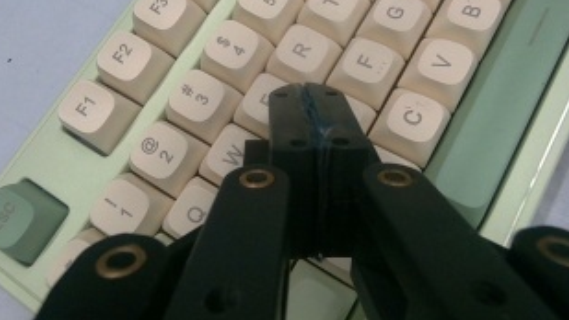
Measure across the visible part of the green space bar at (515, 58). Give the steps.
Actual size ≈ 1.8 cm
Edges: (490, 46), (549, 75)
Size in the image = sqrt((549 - 490)^2 + (75 - 46)^2) = 66 px
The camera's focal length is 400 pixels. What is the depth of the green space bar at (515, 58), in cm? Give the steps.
Distance from the camera = focal length * actual size / size in the image = 400 * 1.8 / 66 = 10.9 cm
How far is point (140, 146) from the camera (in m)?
0.113
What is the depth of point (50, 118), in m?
0.127
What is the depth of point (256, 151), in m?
0.095
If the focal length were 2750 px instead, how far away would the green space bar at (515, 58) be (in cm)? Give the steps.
Distance from the camera = focal length * actual size / size in the image = 2750 * 1.8 / 66 = 75.0 cm
